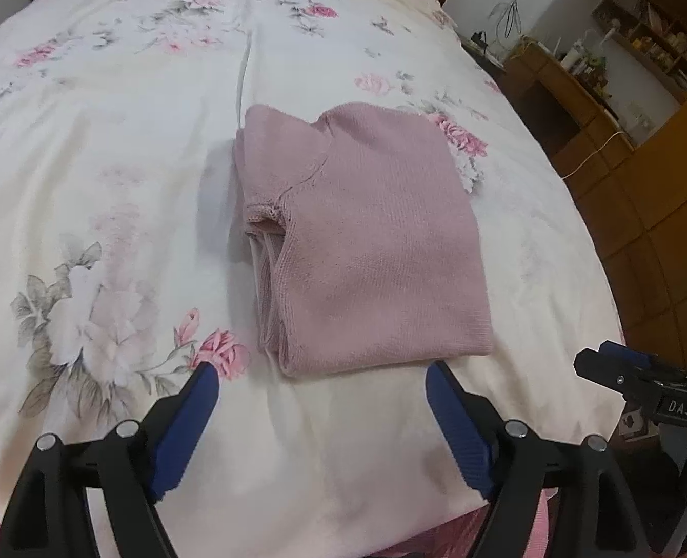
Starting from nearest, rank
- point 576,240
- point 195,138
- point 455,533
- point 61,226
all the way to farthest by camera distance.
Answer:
1. point 61,226
2. point 455,533
3. point 195,138
4. point 576,240

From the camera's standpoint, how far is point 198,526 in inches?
5.93

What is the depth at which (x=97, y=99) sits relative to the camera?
26.2cm

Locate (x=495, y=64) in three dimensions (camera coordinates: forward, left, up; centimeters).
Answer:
(139.9, -94.0, 129.0)

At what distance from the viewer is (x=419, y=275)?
0.254 meters

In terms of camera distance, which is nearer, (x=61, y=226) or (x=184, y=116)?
(x=61, y=226)

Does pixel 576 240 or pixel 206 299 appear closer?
pixel 206 299

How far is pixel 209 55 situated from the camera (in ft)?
1.274

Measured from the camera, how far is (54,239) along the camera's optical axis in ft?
0.595

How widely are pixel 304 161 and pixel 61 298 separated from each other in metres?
0.234

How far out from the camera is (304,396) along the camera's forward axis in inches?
8.79

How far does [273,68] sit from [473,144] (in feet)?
1.205

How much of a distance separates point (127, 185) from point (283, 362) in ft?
0.738

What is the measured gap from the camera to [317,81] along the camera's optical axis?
1.403 ft

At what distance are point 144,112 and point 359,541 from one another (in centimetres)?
50.2

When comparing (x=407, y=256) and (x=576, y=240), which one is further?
(x=576, y=240)

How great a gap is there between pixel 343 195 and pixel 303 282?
3.36 inches

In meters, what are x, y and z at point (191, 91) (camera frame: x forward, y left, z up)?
(0.328, 0.197, 0.253)

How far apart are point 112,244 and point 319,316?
183 mm

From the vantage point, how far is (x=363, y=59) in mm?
522

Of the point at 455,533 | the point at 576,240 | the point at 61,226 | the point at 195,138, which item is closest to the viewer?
the point at 61,226

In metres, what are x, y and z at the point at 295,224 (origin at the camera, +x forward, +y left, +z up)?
(0.222, 0.035, 0.040)

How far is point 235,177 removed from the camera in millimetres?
293
